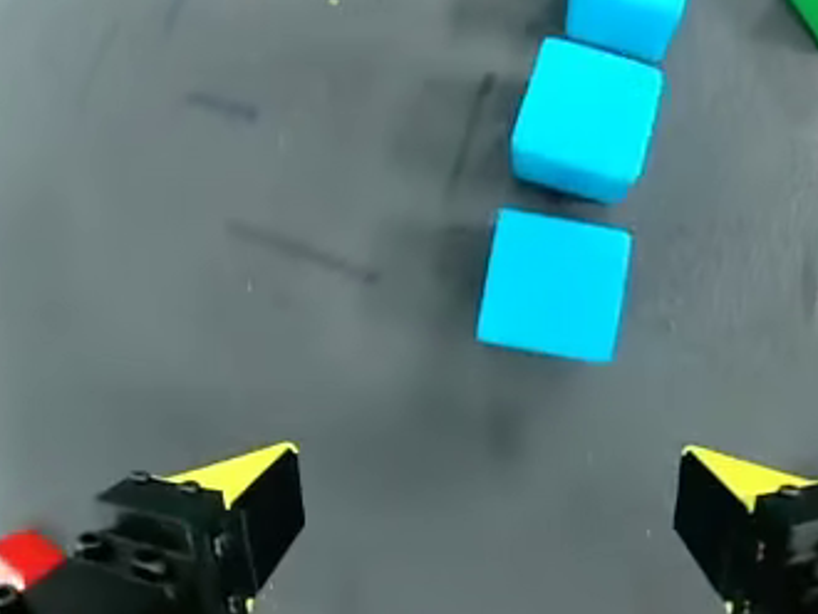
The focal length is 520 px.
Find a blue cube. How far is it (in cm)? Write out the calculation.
Pixel: (558, 271)
Endpoints: (486, 274), (623, 299)
Size in the image = √((623 - 486)² + (299 - 274)²) = 139 px
Physical size ≈ 3.1 cm
Distance = focal length × physical size / size in the image = 520 × 3.1 / 139 = 11.6 cm
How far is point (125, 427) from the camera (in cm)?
15.0
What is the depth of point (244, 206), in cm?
15.1
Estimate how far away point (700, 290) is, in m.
0.14
